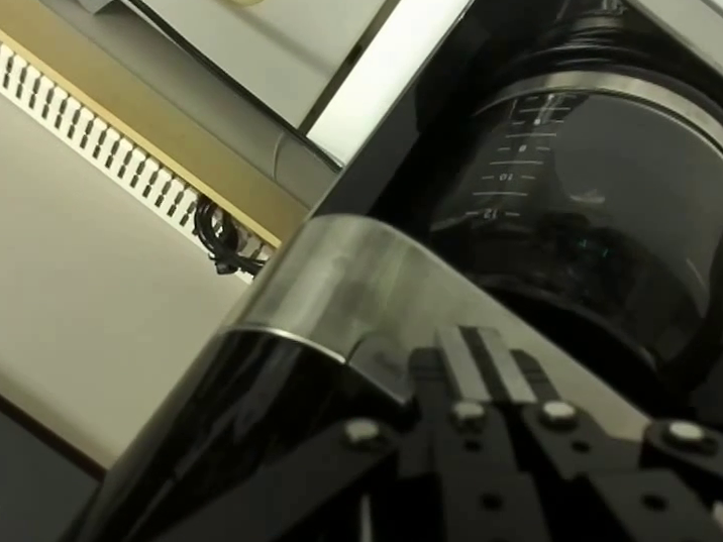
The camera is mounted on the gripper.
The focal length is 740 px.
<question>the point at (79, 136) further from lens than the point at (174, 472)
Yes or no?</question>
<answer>Yes</answer>
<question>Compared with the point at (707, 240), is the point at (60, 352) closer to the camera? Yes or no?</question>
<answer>No</answer>
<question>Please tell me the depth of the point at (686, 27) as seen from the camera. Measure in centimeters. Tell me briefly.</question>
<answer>Looks like 31.8 cm.</answer>
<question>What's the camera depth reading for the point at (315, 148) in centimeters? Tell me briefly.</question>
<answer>I'd estimate 51.2 cm.</answer>
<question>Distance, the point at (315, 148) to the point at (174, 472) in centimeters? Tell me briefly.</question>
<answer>roughly 37.7 cm</answer>
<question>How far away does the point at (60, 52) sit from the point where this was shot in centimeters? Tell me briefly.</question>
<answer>The depth is 57.2 cm.</answer>
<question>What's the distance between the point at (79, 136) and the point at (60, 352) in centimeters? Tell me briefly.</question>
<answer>Approximately 17.6 cm.</answer>
